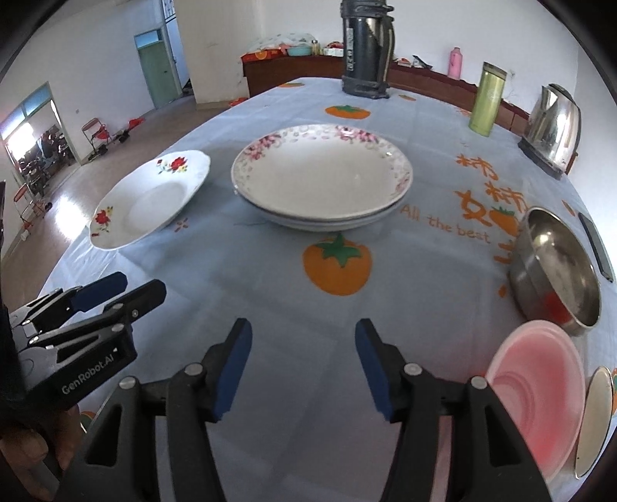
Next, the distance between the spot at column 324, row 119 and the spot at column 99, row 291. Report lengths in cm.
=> Approximately 40.8 centimeters.
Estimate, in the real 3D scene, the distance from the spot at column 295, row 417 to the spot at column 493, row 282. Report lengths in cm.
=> It comes to 19.3 centimeters.
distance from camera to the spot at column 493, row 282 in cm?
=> The depth is 15.9 centimeters.
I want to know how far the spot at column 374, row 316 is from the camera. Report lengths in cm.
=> Its depth is about 15.4 centimeters.
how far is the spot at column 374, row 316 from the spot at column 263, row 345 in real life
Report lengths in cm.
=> Roughly 7.7 centimeters.
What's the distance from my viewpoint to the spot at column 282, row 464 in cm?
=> 10.2 centimeters from the camera.
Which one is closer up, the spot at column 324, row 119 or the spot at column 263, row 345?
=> I'd say the spot at column 263, row 345.
